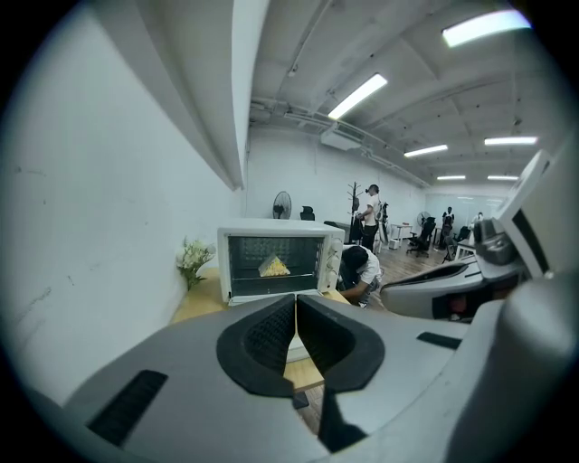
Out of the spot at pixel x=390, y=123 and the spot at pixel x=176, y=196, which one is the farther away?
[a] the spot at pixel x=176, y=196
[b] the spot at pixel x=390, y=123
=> b
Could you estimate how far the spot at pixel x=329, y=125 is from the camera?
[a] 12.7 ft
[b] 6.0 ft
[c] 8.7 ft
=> c
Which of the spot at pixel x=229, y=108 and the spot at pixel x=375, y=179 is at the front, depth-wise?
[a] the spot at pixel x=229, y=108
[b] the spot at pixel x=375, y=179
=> a
